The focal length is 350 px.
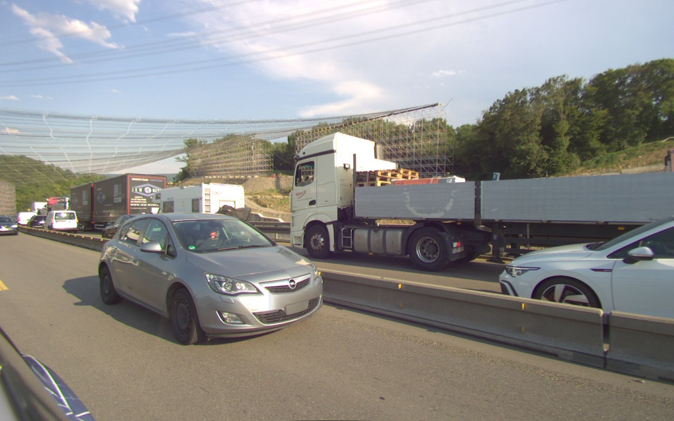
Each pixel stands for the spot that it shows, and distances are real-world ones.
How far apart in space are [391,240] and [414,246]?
2.31 feet

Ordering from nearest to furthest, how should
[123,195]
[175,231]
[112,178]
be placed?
[175,231] < [123,195] < [112,178]

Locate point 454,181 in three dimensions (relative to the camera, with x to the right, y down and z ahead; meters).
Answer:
(2.88, -0.63, 8.25)

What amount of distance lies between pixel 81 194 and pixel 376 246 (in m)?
31.0

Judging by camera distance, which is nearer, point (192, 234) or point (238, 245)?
point (238, 245)

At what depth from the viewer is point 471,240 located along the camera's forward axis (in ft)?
27.5

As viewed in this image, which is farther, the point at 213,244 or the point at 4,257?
the point at 4,257

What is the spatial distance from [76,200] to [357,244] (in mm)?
32606

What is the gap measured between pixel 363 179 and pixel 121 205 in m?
19.9

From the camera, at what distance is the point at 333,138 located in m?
10.4

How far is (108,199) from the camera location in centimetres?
2506

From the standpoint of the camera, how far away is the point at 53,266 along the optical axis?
10058 mm

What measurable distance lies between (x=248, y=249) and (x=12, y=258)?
12.1 metres

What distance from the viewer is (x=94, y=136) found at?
2589 inches

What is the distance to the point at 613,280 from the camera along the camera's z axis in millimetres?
4009

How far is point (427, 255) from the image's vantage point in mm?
8585

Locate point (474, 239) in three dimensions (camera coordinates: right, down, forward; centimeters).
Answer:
(344, 71, 842)

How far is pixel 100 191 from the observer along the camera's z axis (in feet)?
86.9

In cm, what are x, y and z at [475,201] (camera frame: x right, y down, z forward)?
(308, -17, 748)

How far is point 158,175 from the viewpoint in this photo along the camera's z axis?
78.2 ft

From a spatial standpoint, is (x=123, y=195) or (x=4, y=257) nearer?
(x=4, y=257)

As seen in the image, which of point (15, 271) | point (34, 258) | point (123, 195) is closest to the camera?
point (15, 271)

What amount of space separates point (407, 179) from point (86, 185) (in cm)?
2965
